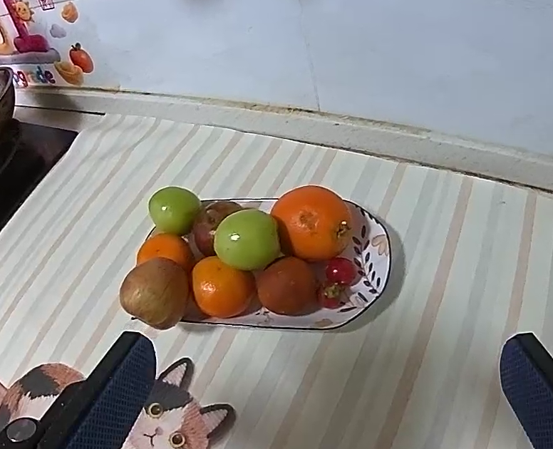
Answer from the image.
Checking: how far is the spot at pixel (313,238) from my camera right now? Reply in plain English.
Its depth is about 40.4 cm.
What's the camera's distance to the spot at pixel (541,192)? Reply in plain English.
Roughly 46.1 cm from the viewpoint.
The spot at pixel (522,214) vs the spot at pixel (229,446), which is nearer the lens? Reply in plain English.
The spot at pixel (229,446), it seems.
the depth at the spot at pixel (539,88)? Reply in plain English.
Depth: 38.0 cm.
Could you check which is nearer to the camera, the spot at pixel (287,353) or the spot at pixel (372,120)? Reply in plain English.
The nearer one is the spot at pixel (287,353).
